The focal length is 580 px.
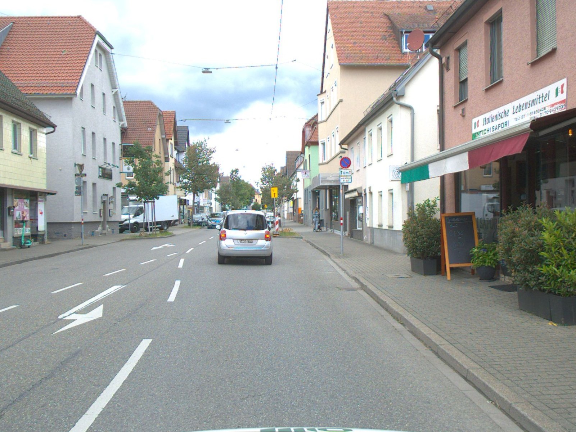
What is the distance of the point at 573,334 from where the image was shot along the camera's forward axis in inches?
264

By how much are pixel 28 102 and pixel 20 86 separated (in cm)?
496

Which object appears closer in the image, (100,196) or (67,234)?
(67,234)

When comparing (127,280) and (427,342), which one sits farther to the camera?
(127,280)

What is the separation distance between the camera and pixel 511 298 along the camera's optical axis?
9.37 m

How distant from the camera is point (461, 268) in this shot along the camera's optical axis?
1422 cm

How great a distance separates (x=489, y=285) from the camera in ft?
36.7

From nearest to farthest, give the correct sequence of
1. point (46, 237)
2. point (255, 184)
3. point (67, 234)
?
1. point (46, 237)
2. point (67, 234)
3. point (255, 184)

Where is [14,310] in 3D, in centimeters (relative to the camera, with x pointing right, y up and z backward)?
(-441, -145, -929)

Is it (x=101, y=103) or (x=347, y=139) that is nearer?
(x=347, y=139)

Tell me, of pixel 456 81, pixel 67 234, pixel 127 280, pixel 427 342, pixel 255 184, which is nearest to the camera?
pixel 427 342

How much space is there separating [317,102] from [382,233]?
73.9 feet

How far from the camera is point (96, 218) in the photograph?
124 feet

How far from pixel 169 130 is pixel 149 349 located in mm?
64848

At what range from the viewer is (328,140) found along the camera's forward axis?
42560 millimetres

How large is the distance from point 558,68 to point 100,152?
3400 cm

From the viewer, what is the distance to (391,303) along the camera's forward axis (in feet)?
31.6

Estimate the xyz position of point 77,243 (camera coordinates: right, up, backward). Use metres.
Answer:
(-11.23, -1.39, -30.86)

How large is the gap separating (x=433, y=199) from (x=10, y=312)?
46.7 feet

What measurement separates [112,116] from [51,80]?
860 centimetres

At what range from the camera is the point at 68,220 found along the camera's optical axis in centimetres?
3334

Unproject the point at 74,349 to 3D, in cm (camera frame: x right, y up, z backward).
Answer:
(-238, -142, -644)

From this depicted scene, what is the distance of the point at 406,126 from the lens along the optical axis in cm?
1971
